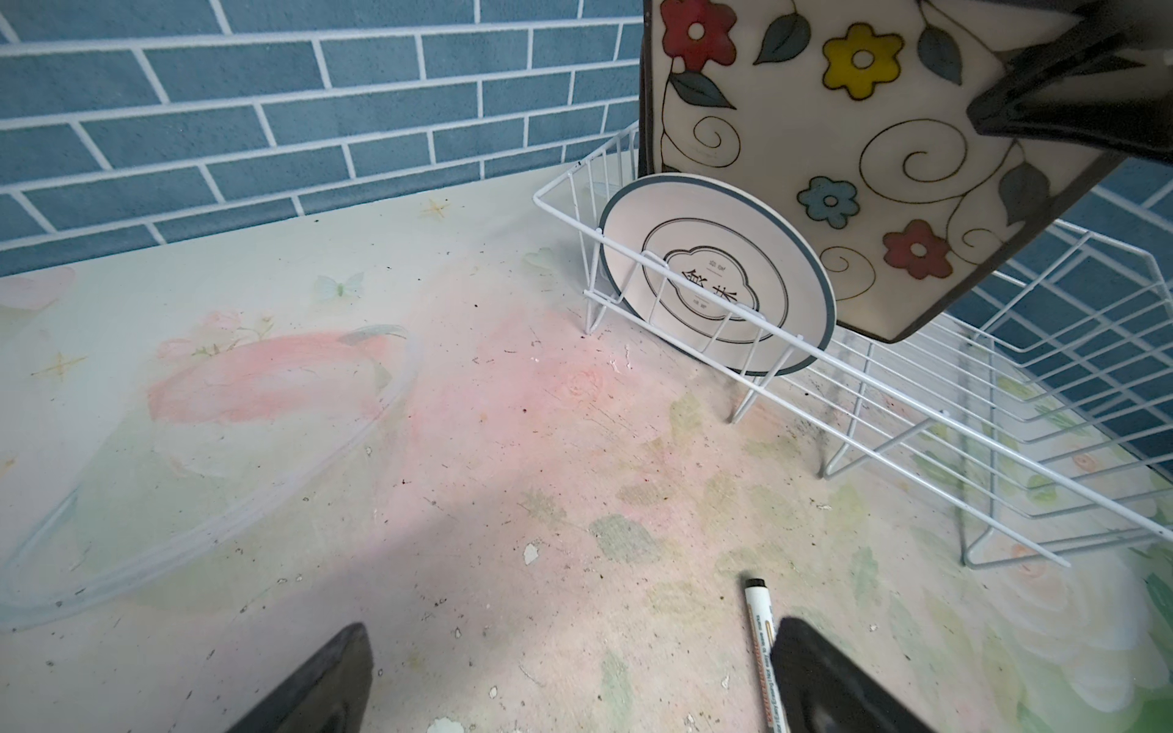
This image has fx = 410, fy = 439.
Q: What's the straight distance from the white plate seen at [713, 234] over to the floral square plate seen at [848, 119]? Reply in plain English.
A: I get 8.4 centimetres.
